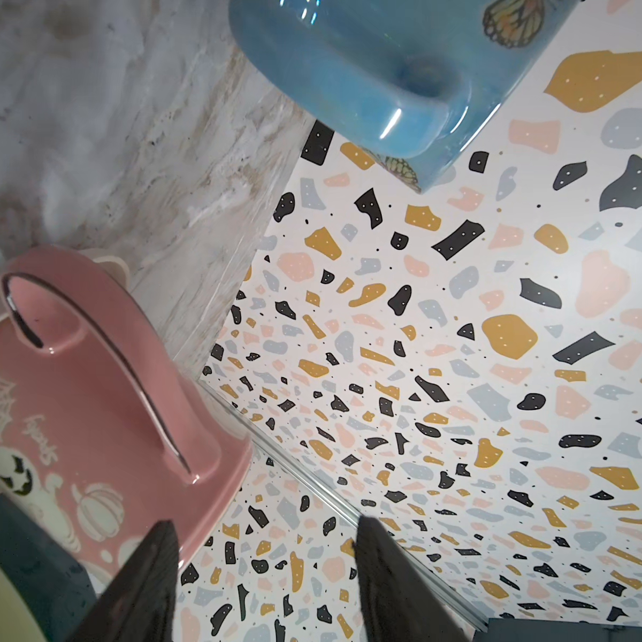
In the eye-in-hand camera, the up/down gap between the gripper's aim and the handle located at [68, 304] is 47 millimetres up.
The sideways and vertical offset from the gripper's axis to the pink mug located at [64, 402] is 76 millimetres to the left and 7 millimetres up.
The forward offset of the pink mug located at [64, 402] from the gripper's fingertips along the gripper's axis is 50 millimetres.
To center on the handle located at [68, 304], the arm must translate left.
The approach depth from the fingertips to the handle located at [68, 304] is about 42 millimetres.
